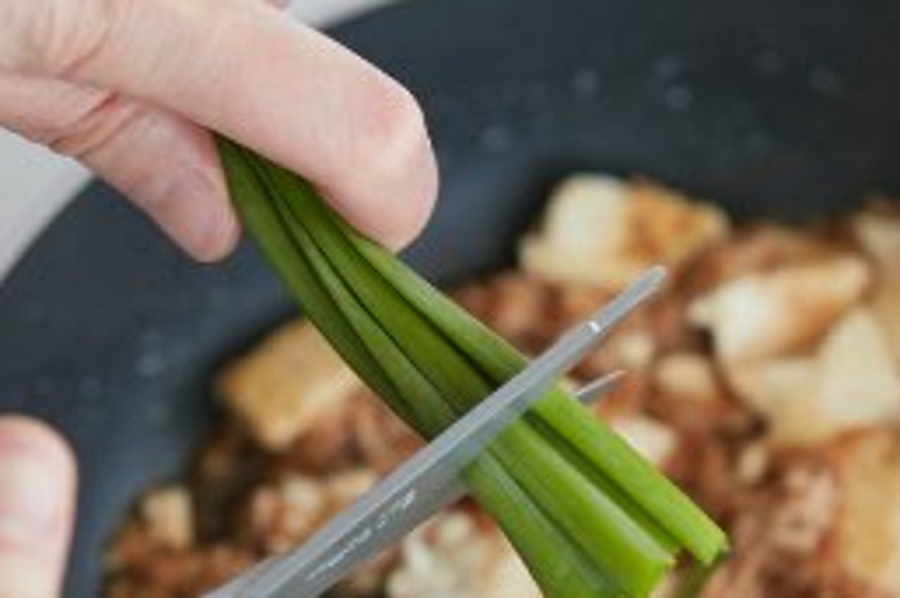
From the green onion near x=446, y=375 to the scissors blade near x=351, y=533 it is 2 inches.
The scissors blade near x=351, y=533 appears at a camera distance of 22 inches.
